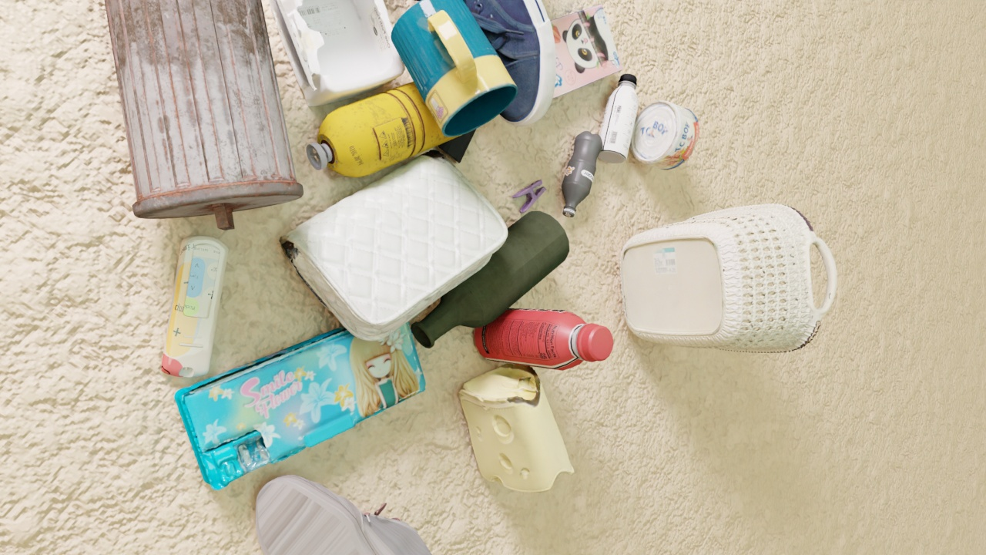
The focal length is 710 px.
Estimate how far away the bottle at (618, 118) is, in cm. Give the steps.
Edges: (630, 74), (609, 163)
Real span ~ 11.9 cm
Span in pixels = sqrt((630 - 609)**2 + (163 - 74)**2) = 91 px
Distance from the camera = focal length * real span / span in pixels = 710 * 11.9 / 91 = 92.8 cm
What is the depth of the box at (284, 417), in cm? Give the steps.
Edges: (191, 443), (416, 353)
Real span ~ 23.0 cm
Span in pixels = sqrt((416 - 191)**2 + (443 - 353)**2) = 242 px
Distance from the camera = focal length * real span / span in pixels = 710 * 23.0 / 242 = 67.5 cm
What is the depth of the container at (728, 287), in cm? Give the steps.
Edges: (620, 277), (837, 277)
Real span ~ 27.1 cm
Span in pixels = 837 - 620 = 217 px
Distance from the camera = focal length * real span / span in pixels = 710 * 27.1 / 217 = 88.7 cm
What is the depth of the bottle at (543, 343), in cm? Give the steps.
Edges: (473, 331), (613, 345)
Real span ~ 14.9 cm
Span in pixels = sqrt((613 - 473)**2 + (345 - 331)**2) = 141 px
Distance from the camera = focal length * real span / span in pixels = 710 * 14.9 / 141 = 75.0 cm
